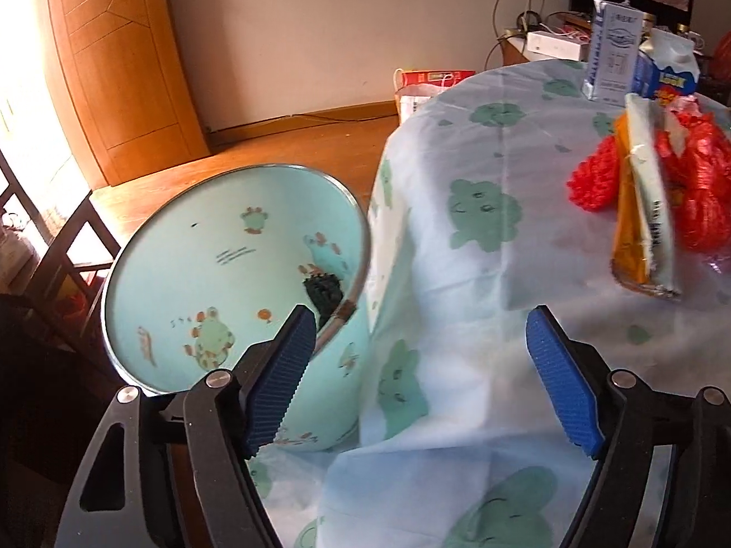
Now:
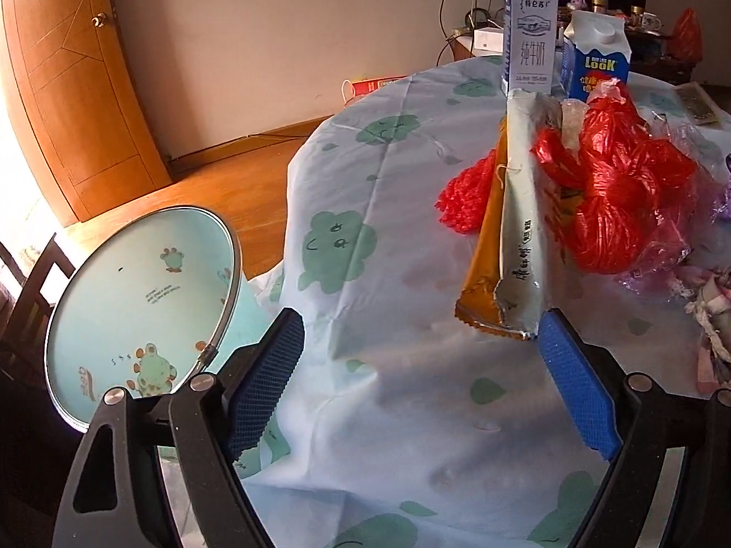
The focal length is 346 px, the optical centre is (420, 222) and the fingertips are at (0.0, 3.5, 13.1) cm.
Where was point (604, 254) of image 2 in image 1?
[708, 234]
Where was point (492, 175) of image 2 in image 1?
[620, 163]
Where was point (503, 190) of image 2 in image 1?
[631, 175]
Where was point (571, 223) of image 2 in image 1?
[680, 209]
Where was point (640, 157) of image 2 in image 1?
out of view
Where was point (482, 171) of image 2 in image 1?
[612, 158]
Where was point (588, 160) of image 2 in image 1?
[693, 160]
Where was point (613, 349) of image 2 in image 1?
[710, 311]
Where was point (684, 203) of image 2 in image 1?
out of view
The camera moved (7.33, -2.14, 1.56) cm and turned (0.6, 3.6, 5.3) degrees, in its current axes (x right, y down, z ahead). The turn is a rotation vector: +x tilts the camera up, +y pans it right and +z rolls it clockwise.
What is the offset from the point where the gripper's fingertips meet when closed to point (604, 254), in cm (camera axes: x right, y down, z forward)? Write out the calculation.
Match in image 1: (708, 234)
Lens distortion: too large to triangulate
Estimated depth: about 14.7 cm
Right of the camera: about 8.7 cm
Down from the camera: about 1.5 cm
From the fingertips = (right, down, depth) - fingertips = (8.7, 1.5, 14.7) - (0.0, 3.5, 13.1) = (8.7, -2.0, 1.6) cm
Between the fingers? no
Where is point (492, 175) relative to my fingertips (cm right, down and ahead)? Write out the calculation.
Match in image 1: (620, 163)
Lens distortion: too large to triangulate
Estimated depth: about 18.9 cm
Right of the camera = (x - centre x) * depth / focal length = (492 - 420) * 18.9 / 346 = 3.9 cm
Down from the camera = (y - centre y) * depth / focal length = (175 - 222) * 18.9 / 346 = -2.6 cm
From the fingertips = (right, down, depth) - fingertips = (3.9, -2.6, 18.9) - (0.0, 3.5, 13.1) = (3.9, -6.1, 5.8) cm
Between the fingers? no
